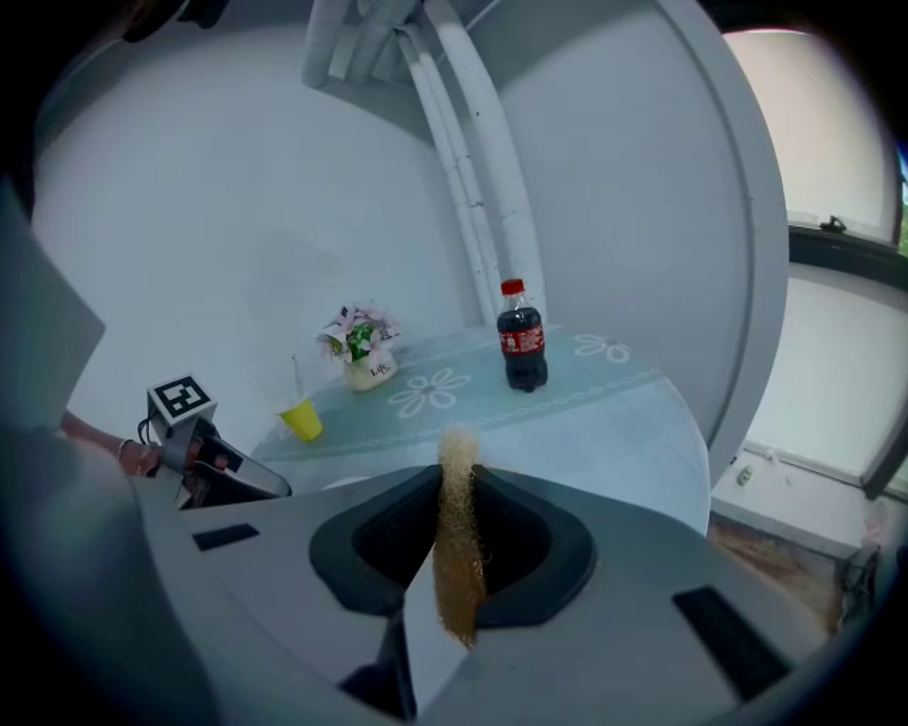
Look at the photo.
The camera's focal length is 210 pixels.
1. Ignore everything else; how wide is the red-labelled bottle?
56 millimeters
